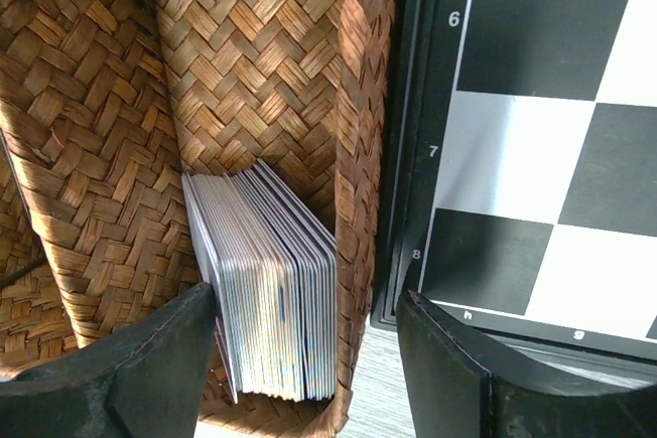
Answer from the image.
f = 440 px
pointing line of jaws within 1 in of the brown wicker basket located at 124,80
Answer in JSON. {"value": false}
What is the depth value of the brown wicker basket located at 124,80? Measure in inches. Roughly is fine. Answer in JSON. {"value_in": 6}
